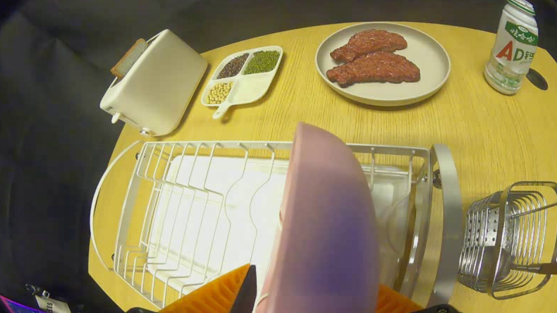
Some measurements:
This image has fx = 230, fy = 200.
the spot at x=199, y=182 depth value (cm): 33
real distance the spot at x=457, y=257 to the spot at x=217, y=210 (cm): 28
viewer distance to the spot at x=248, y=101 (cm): 36
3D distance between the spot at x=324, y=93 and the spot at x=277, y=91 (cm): 8
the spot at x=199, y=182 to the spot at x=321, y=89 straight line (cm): 24
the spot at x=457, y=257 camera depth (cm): 8
